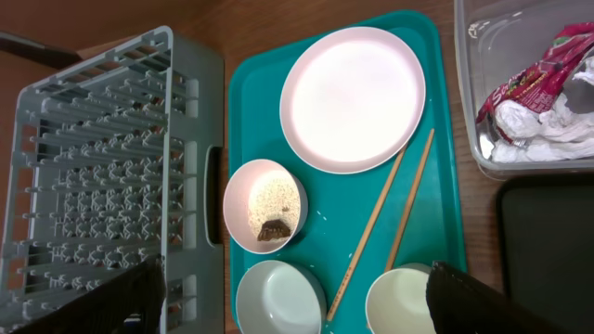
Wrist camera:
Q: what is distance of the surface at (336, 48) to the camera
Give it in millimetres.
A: Depth: 392 millimetres.
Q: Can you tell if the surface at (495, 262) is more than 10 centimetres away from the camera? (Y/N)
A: Y
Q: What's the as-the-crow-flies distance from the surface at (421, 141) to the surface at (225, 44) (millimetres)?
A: I get 359 millimetres.
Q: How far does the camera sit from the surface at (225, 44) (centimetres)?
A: Close to 51.2 centimetres.
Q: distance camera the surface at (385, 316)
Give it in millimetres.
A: That's 277 millimetres.
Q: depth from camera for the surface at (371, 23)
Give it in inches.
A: The camera is 15.0 inches from the surface at (371, 23).
